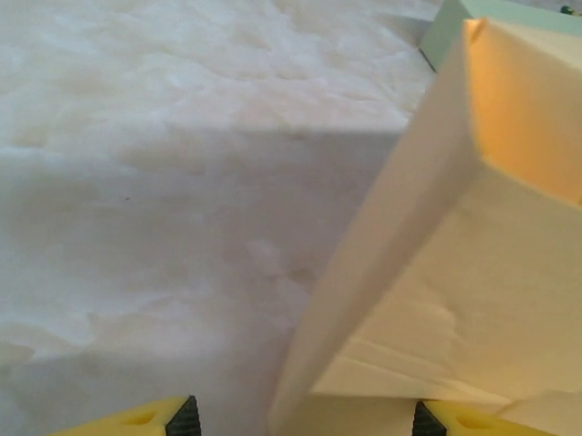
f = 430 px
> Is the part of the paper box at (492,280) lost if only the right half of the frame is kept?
no
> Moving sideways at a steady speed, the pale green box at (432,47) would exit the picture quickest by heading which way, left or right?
right
